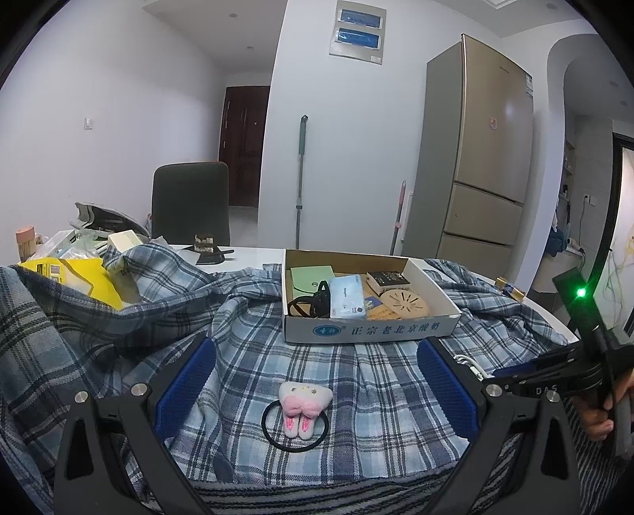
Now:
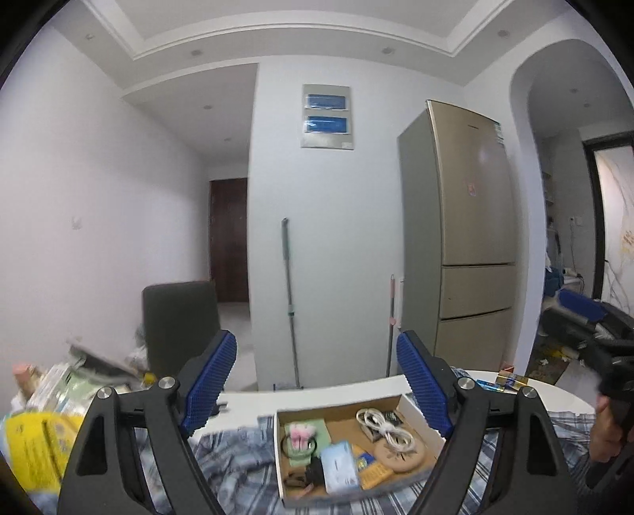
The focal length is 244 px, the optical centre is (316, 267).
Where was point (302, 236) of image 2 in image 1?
[319, 134]
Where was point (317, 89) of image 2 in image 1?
[352, 6]
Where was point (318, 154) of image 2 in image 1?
[345, 63]
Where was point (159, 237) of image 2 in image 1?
[171, 138]
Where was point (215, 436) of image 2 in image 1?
[219, 273]
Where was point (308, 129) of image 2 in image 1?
[338, 39]
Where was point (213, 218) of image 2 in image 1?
[227, 123]
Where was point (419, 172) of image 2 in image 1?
[444, 96]
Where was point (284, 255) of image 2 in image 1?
[299, 150]
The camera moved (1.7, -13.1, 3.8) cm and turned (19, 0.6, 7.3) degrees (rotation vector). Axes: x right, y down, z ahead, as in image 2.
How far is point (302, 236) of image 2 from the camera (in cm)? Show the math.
In image 1: (319, 134)
Lens distortion: too large to triangulate
Depth ≈ 141.3 cm
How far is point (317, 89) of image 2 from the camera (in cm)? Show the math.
In image 1: (352, 6)
Lens distortion: too large to triangulate
Depth ≈ 131.3 cm
